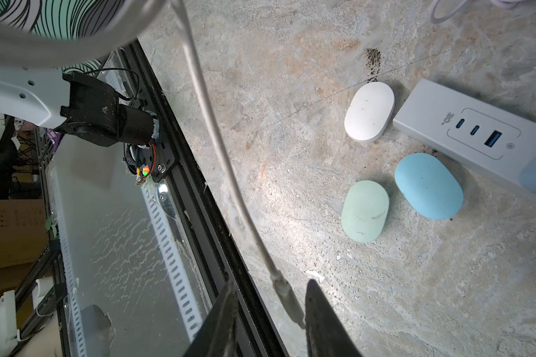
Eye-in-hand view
[request] State the lateral offset of the white power strip near (x=514, y=150) with respect to the gripper tips.
[reply] right: 19.1 centimetres
[request] Using the camera on the wrist, should the hand be nudged up or down to point right at the white power strip near (x=514, y=150)?
[reply] up
[request] Camera distance of the white power strip near (x=514, y=150)?
[reply] 17.1 centimetres
